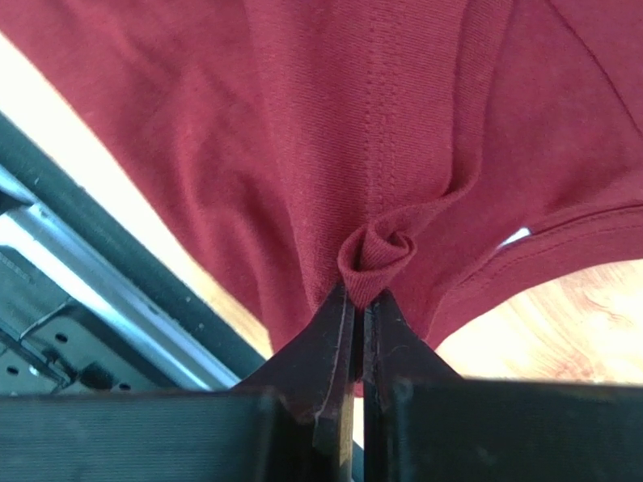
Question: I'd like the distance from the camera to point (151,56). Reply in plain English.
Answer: About 18.6 cm.

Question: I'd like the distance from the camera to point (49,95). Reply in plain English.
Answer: About 20.4 cm.

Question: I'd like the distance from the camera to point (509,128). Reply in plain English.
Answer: About 18.4 cm.

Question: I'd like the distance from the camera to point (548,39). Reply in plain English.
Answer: About 17.1 cm.

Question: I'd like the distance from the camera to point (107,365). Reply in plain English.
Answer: About 27.4 cm.

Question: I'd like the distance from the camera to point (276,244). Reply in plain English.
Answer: About 21.6 cm.

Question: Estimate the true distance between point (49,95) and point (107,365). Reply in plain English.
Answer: ~13.8 cm

